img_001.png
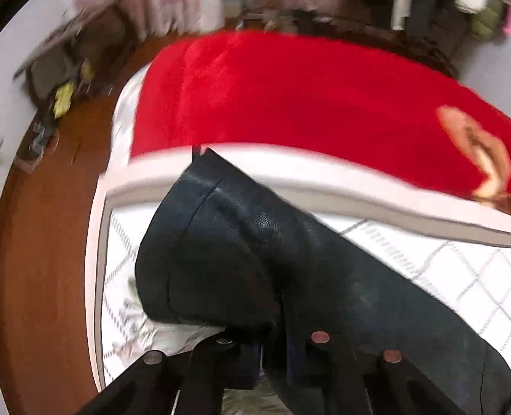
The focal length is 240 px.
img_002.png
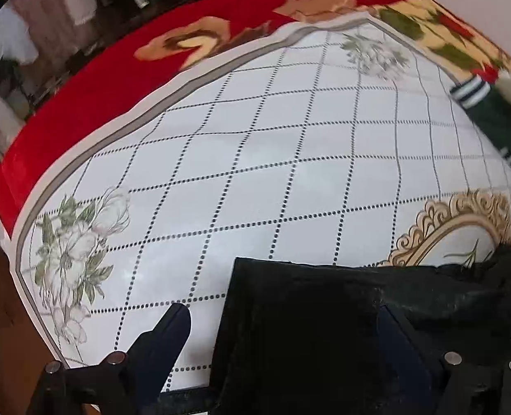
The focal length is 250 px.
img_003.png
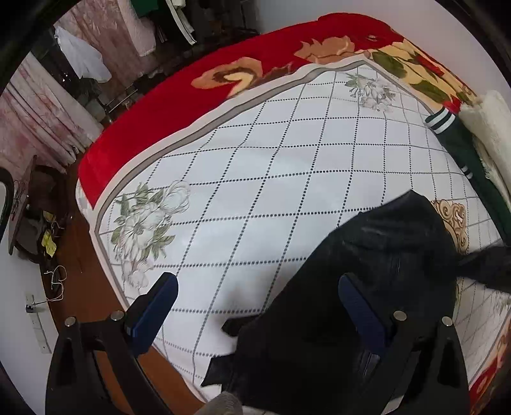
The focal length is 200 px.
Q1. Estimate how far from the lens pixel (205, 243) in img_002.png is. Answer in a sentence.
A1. In camera coordinates, pixel (205, 243) in img_002.png has a depth of 9.0in.

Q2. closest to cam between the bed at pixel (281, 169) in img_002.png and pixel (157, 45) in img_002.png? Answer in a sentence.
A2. Comparing the bed at pixel (281, 169) in img_002.png with pixel (157, 45) in img_002.png, the nearer to the camera is the bed at pixel (281, 169) in img_002.png.

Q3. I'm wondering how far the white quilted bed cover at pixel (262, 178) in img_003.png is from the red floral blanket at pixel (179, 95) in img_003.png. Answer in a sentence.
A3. A string stretched from the red floral blanket at pixel (179, 95) in img_003.png to the white quilted bed cover at pixel (262, 178) in img_003.png would measure 10.9in.

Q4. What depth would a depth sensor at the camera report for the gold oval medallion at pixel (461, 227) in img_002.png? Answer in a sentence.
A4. In camera coordinates, the gold oval medallion at pixel (461, 227) in img_002.png has a depth of 9.3in.

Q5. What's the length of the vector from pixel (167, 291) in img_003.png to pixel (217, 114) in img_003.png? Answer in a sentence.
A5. The actual distance between pixel (167, 291) in img_003.png and pixel (217, 114) in img_003.png is close to 12.7in.

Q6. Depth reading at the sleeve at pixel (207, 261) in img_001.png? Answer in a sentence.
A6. Judging by eye, the sleeve at pixel (207, 261) in img_001.png is 4.1in from the camera.

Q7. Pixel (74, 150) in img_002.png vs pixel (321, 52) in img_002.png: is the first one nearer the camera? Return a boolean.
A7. True

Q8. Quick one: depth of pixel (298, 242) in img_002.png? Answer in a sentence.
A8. Judging by eye, pixel (298, 242) in img_002.png is 9.1in from the camera.

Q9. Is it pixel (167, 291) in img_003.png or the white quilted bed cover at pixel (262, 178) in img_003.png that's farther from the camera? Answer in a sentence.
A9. Comparing how far pixel (167, 291) in img_003.png and the white quilted bed cover at pixel (262, 178) in img_003.png are from the camera, the farther is the white quilted bed cover at pixel (262, 178) in img_003.png.

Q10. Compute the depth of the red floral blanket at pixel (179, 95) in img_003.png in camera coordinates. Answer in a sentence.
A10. Judging by eye, the red floral blanket at pixel (179, 95) in img_003.png is 13.4in from the camera.

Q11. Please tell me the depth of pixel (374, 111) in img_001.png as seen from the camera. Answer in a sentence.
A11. Judging by eye, pixel (374, 111) in img_001.png is 7.4in from the camera.

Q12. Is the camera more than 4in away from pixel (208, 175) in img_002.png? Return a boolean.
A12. True

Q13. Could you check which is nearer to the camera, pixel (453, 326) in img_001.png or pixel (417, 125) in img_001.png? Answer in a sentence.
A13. Of pixel (453, 326) in img_001.png and pixel (417, 125) in img_001.png, the camera is closer to pixel (453, 326) in img_001.png.

